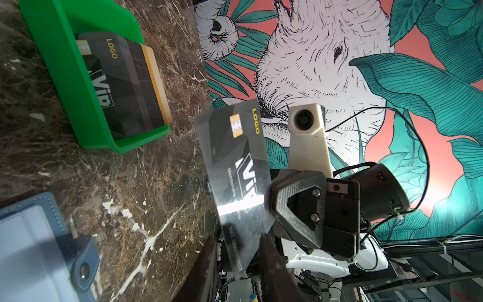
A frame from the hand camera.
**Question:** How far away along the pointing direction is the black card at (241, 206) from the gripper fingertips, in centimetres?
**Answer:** 0.8 centimetres

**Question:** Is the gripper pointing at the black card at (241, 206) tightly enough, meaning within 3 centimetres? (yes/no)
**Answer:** yes

